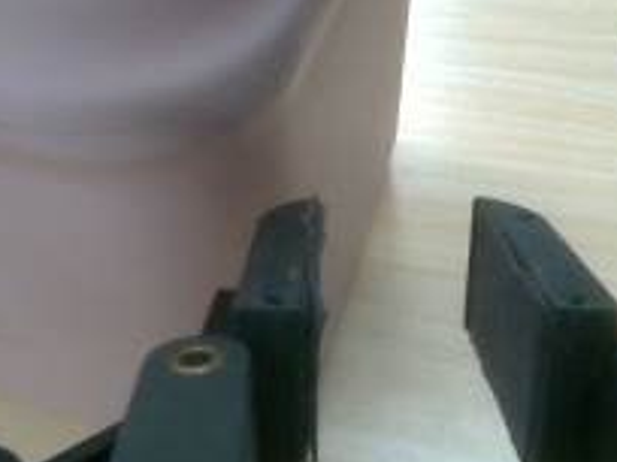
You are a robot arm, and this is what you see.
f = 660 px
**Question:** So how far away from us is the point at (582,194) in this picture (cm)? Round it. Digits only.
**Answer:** 24

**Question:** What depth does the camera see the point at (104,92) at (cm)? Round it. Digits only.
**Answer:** 7

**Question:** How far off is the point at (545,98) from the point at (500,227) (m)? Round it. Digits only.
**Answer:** 0.21

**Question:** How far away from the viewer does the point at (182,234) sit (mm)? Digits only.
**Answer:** 90

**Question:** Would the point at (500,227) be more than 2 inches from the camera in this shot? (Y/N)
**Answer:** Y

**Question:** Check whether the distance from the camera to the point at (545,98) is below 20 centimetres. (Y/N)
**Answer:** N

